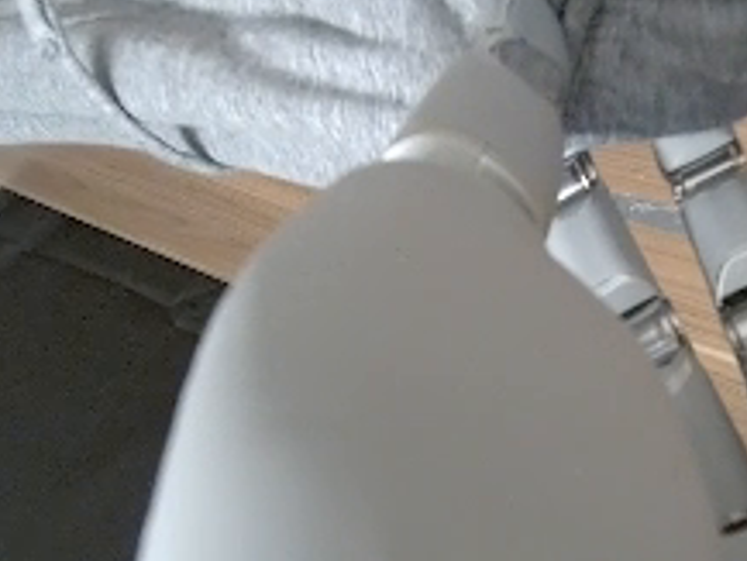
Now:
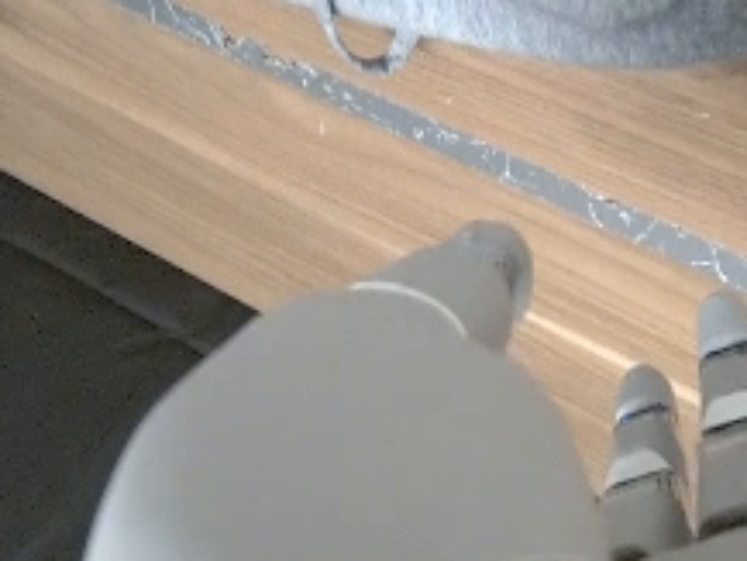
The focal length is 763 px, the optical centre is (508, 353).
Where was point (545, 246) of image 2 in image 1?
hidden
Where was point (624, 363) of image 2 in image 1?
out of view
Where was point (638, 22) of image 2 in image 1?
moved
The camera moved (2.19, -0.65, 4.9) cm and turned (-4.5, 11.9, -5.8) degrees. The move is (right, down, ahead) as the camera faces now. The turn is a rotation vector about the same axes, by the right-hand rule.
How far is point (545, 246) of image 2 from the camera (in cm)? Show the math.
In image 1: hidden, so can't triangulate
Depth: about 35.7 cm
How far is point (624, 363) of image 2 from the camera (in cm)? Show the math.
In image 1: out of view, so can't triangulate
Depth: about 39.8 cm
